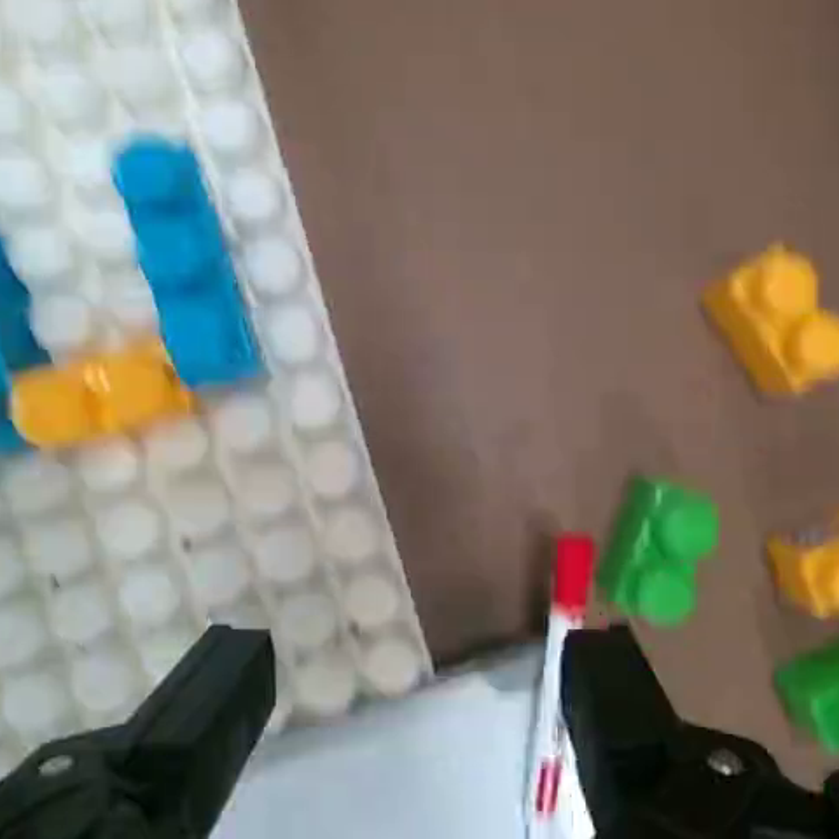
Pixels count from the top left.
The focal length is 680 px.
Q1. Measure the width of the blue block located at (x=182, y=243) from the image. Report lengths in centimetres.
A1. 3.1 cm

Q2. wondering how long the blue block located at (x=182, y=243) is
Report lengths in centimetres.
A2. 9.5 cm

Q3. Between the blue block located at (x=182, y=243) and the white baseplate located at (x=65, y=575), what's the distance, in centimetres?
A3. 16.0 cm

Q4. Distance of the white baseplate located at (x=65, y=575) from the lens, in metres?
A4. 0.298 m

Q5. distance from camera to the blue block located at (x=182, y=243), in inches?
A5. 9.8 in

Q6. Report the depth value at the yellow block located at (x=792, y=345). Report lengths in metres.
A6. 0.311 m

